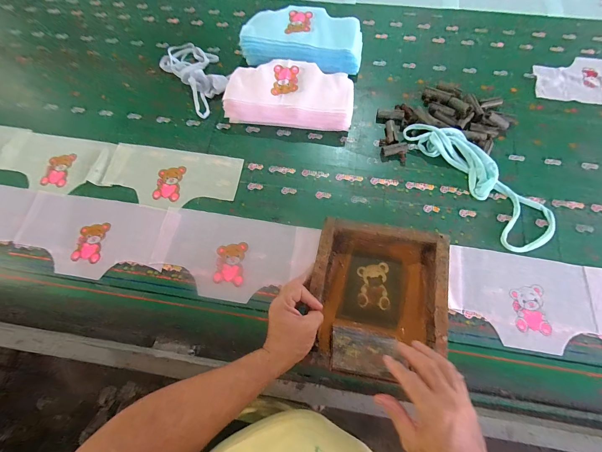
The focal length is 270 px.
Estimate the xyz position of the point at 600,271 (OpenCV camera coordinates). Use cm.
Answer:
(57.1, 8.6, 51.2)

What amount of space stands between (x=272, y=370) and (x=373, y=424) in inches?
13.32

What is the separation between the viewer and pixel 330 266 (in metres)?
0.535

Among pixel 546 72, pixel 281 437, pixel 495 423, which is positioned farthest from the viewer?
pixel 546 72

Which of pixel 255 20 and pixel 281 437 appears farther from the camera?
pixel 255 20

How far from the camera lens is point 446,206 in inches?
22.66

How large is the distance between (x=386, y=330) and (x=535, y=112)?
64.4 centimetres

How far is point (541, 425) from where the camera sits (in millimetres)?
448

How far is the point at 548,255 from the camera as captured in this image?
532 mm

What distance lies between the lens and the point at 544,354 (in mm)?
472

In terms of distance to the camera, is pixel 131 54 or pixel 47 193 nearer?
pixel 47 193

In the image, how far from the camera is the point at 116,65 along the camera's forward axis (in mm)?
773

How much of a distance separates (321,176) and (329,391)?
42.5 cm

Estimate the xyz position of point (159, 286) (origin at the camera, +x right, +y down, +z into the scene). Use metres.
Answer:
(-0.280, 0.120, 0.532)

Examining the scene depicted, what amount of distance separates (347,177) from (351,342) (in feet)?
1.124

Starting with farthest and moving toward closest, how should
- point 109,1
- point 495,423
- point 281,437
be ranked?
point 109,1 → point 495,423 → point 281,437

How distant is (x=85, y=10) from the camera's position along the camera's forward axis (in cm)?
84.5

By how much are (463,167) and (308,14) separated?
0.549 m

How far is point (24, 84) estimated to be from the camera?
78.2 centimetres

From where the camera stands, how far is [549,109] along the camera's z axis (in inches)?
25.95

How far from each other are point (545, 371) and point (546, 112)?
58.8 centimetres

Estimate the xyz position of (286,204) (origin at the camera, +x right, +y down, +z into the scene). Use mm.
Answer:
(-31, -48, 594)

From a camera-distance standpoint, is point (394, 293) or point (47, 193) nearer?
point (394, 293)
